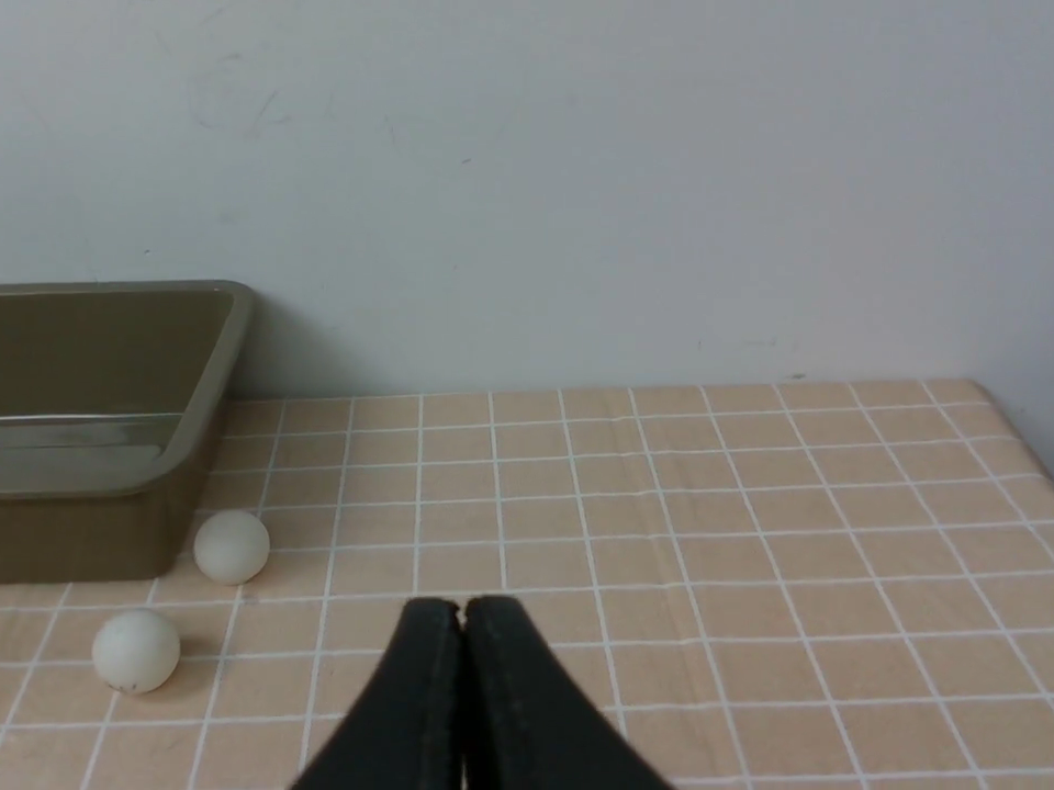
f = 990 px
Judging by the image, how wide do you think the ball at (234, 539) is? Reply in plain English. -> About 4.0cm across.
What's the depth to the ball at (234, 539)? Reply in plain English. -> Approximately 52.5cm.
